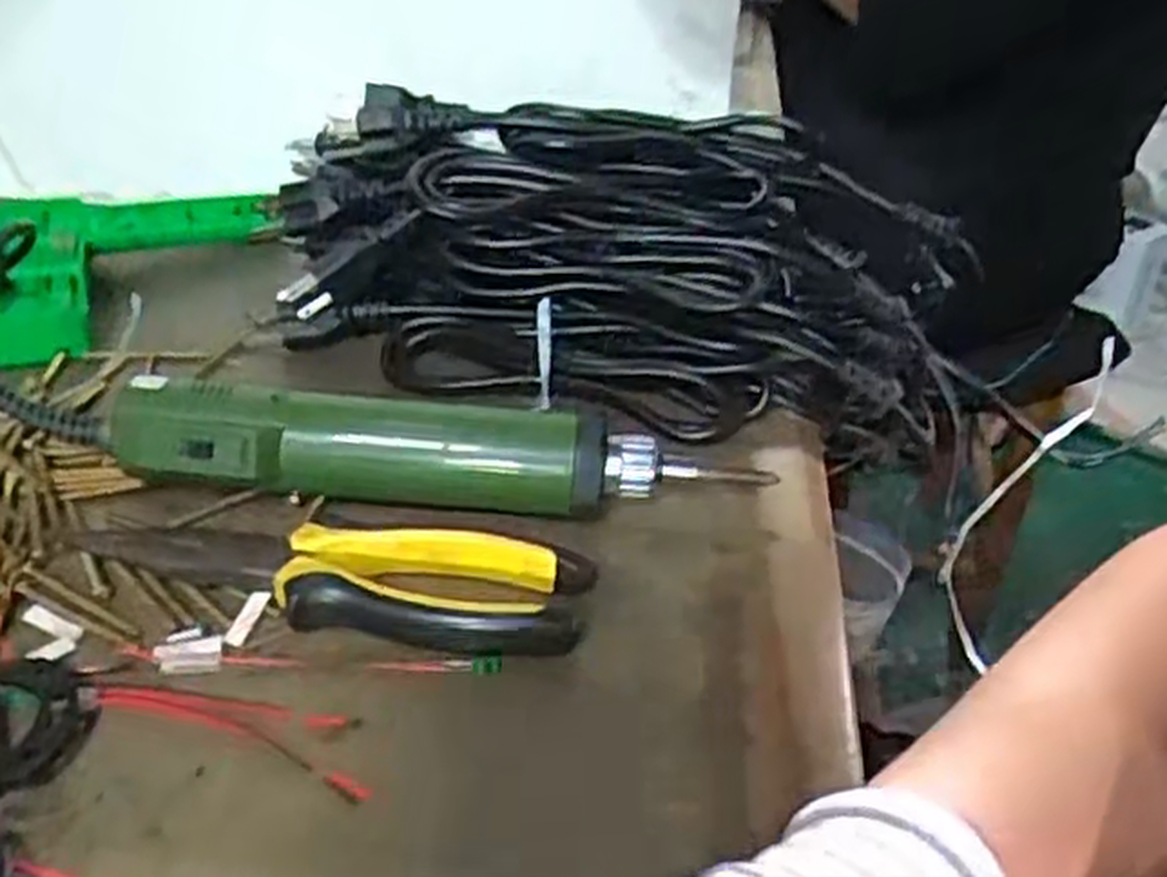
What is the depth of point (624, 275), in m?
0.478
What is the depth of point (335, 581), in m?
0.398
